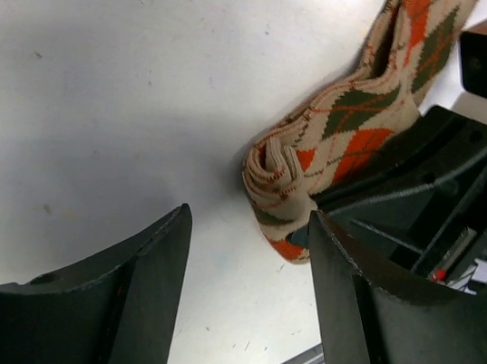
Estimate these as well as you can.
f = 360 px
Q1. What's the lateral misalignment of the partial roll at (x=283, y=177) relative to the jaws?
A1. 1.5 cm right.

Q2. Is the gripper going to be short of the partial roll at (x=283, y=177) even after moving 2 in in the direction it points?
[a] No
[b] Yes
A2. [a] No

